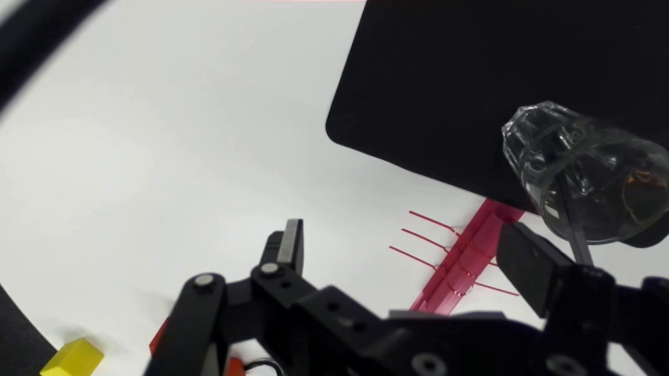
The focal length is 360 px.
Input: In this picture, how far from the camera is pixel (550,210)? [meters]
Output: Its depth is about 0.240 meters.
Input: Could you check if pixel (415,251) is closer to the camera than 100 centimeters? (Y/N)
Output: Y
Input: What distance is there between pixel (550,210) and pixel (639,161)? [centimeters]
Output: ~6.6 centimeters
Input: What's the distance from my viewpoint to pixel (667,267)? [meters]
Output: Close to 0.386 meters.
